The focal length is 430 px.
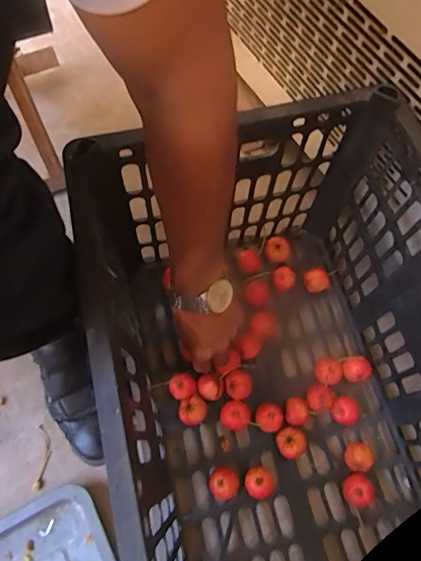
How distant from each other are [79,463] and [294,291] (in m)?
0.36

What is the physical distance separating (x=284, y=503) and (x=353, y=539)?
83 millimetres

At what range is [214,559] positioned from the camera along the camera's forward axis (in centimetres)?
48.7

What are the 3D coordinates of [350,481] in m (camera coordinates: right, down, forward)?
(0.161, 0.230, 0.500)

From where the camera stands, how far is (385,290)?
481 millimetres

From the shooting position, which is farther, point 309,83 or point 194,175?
point 309,83

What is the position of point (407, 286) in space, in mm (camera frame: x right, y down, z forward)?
(201, 6, 445)

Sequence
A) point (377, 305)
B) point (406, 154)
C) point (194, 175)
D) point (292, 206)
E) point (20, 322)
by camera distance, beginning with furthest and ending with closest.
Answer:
point (292, 206) > point (377, 305) > point (406, 154) > point (194, 175) > point (20, 322)

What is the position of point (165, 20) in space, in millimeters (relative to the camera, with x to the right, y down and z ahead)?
(-23, -132, 221)

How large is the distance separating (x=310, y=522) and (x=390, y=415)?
0.518 ft

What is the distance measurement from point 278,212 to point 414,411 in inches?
11.11

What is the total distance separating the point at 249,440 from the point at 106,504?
0.19 meters

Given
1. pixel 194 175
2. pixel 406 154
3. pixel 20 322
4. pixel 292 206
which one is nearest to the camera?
pixel 20 322

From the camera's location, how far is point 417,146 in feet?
1.29

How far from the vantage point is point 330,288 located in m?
0.61

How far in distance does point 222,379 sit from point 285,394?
0.09 m

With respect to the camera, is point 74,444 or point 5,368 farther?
point 5,368

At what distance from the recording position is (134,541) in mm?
269

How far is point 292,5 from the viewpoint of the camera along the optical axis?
1.637ft

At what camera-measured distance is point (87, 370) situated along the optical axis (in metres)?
0.51

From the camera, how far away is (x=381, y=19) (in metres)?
0.41

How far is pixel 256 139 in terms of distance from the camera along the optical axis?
1.419 feet

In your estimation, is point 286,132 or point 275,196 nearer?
point 286,132
